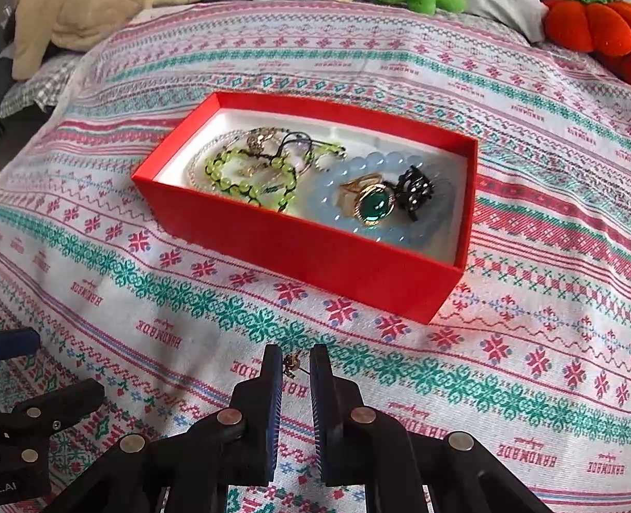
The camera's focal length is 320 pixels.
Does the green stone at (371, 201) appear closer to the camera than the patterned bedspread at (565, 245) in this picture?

yes

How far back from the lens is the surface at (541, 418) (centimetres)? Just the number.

11.9

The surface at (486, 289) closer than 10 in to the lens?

yes

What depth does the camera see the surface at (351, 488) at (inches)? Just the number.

4.5

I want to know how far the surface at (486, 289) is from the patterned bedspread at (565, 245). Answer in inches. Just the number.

3.2

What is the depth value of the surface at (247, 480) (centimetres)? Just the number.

5.8

